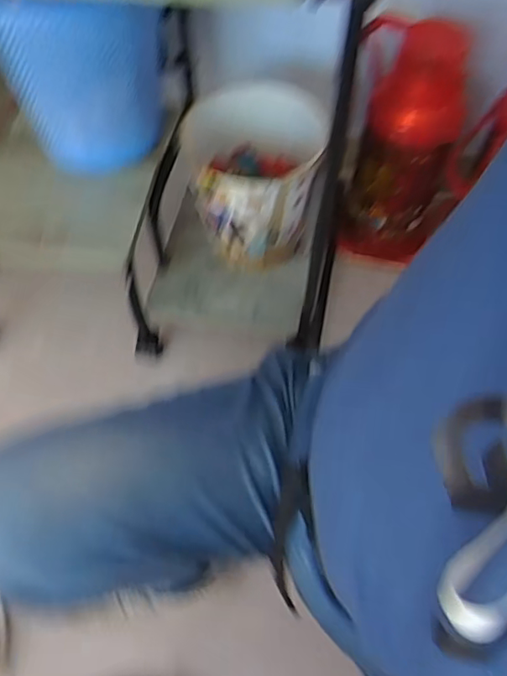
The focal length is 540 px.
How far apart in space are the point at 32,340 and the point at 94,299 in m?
0.135

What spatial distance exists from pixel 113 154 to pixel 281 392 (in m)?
0.567

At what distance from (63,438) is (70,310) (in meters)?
0.623

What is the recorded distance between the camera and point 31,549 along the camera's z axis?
41.3 cm

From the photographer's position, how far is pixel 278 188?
75.9 centimetres

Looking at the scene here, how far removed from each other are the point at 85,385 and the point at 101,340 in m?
0.091

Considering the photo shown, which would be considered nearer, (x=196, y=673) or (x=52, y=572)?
(x=52, y=572)

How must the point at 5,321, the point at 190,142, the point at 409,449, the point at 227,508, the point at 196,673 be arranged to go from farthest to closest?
the point at 5,321 > the point at 190,142 > the point at 196,673 > the point at 227,508 > the point at 409,449

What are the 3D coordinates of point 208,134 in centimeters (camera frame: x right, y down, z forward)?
(-7.0, -31.9, 84.9)

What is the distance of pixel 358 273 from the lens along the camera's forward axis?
1.068m

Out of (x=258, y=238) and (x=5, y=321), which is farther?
(x=5, y=321)

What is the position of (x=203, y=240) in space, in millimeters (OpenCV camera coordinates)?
(-85, -167, 929)

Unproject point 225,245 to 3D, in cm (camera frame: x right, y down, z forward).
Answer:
(-4.6, -15.2, 89.2)

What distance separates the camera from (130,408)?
1.601 feet

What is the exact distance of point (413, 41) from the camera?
0.776 meters

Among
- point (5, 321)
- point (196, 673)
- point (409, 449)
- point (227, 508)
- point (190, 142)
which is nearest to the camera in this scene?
point (409, 449)

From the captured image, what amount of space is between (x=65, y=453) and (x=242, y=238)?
0.499 meters

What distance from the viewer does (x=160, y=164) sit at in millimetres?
823

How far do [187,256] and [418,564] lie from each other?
2.350 feet

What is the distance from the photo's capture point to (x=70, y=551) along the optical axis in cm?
42.3

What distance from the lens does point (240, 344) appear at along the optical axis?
2.937 feet

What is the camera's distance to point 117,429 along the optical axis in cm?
46.4

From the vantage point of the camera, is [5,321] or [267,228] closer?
[267,228]
